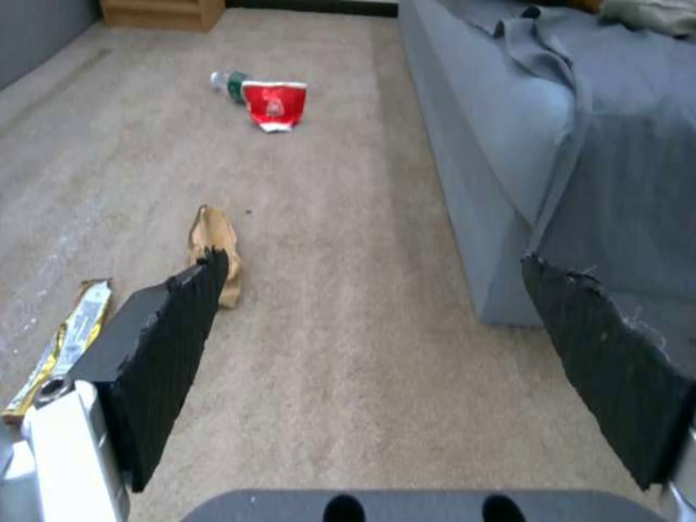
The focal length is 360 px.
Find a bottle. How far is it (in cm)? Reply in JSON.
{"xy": [223, 80], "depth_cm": 106.2}
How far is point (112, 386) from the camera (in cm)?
6.4
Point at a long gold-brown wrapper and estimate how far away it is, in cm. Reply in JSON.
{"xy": [80, 328], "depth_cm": 53.0}
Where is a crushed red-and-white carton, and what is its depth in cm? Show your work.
Location: (274, 102)
Endpoints: (247, 105), (303, 108)
Size in the image = sqrt((303 - 247)^2 + (108 - 105)^2) = 56 px
Real size ≈ 15.0 cm
Depth = focal length * real size / size in the image = 360 * 15.0 / 56 = 96.4 cm
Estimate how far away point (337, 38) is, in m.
1.493
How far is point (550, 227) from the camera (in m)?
0.407
